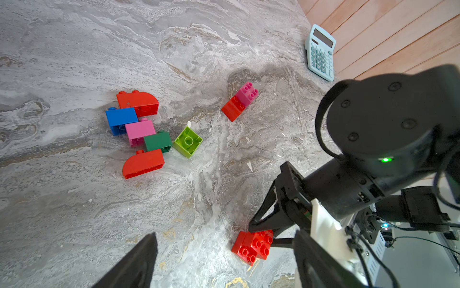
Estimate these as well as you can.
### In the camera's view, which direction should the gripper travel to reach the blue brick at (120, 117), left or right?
left

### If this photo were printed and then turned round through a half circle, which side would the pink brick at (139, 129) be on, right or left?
right

